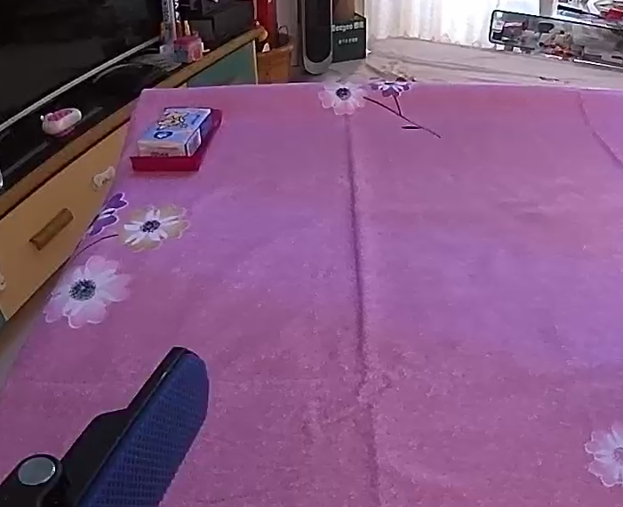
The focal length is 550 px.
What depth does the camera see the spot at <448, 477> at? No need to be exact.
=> 25 cm
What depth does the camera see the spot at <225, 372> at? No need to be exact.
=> 31 cm
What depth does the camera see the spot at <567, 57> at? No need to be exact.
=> 230 cm
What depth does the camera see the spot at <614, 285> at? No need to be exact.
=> 34 cm
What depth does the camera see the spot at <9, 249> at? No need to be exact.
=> 119 cm
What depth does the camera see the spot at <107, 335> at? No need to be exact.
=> 34 cm
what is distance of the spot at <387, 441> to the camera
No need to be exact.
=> 27 cm
